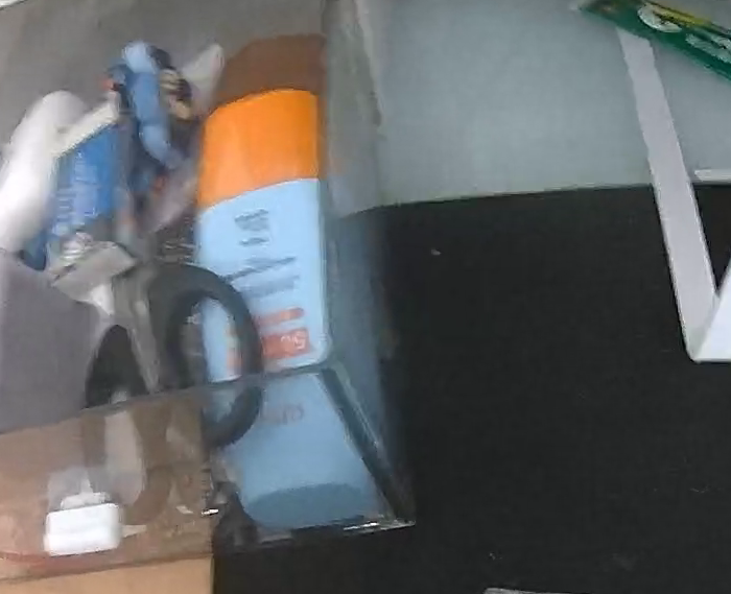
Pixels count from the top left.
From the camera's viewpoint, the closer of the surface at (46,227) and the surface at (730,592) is the surface at (730,592).
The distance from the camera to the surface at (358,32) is 9.4 inches.
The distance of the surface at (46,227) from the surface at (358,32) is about 4.4 inches.
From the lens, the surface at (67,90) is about 10.2 inches away.
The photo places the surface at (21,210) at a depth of 8.9 inches.
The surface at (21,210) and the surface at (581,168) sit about 7.1 inches from each other.
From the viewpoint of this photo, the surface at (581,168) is 9.8 inches away.
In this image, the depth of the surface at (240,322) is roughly 6.9 inches.
